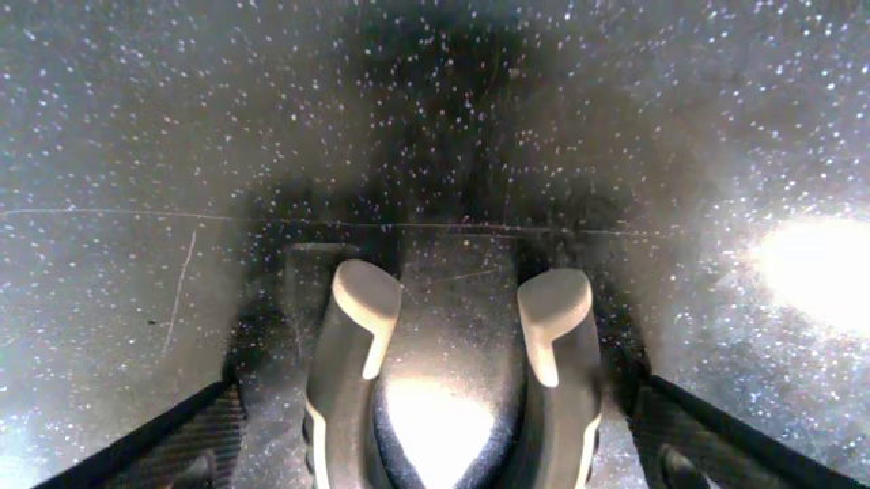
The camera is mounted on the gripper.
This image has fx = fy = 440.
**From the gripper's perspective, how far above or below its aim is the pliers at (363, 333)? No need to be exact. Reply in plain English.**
In the end effector frame, the vertical misalignment between the approach axis and the pliers at (363, 333) is 3 centimetres up.

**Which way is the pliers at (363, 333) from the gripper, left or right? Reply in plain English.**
In this image, the pliers at (363, 333) sits on the gripper's left.

